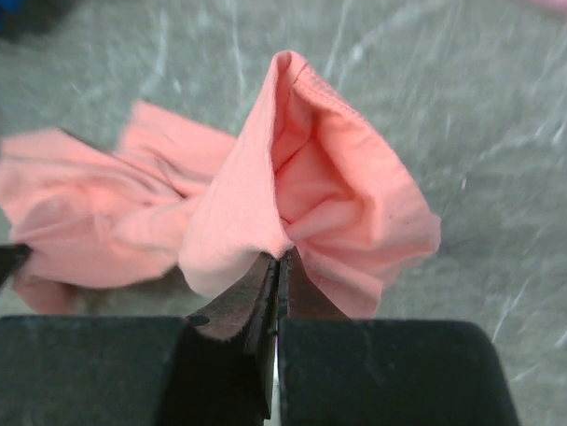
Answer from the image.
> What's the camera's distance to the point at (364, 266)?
roughly 19.6 centimeters
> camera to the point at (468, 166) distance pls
roughly 34.5 centimeters
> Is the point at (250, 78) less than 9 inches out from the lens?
no
